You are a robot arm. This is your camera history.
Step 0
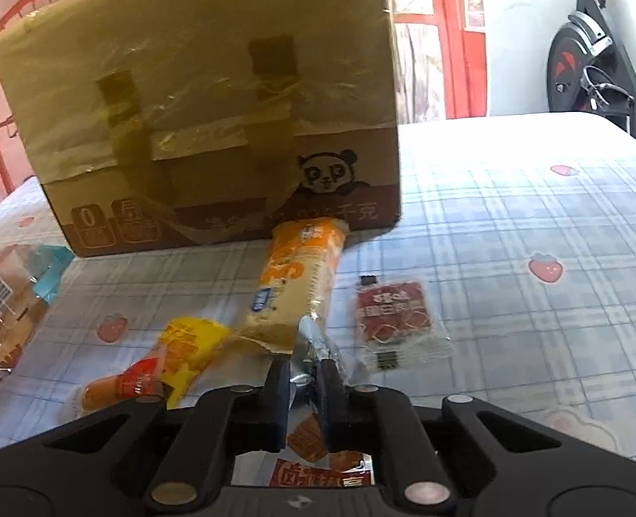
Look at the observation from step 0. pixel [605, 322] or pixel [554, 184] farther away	Pixel [554, 184].
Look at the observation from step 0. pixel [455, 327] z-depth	8.9 inches.
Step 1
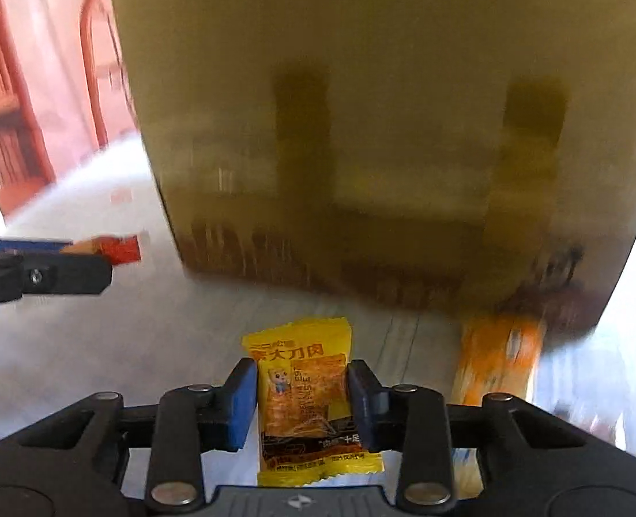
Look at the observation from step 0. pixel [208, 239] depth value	12.9 inches.
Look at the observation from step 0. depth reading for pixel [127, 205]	12.4 inches.
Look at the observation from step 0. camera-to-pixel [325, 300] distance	9.5 inches.
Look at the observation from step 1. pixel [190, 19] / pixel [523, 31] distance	6.2 inches.
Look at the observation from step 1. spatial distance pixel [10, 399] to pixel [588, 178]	14.3 inches.
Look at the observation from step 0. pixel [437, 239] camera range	11.6 inches.
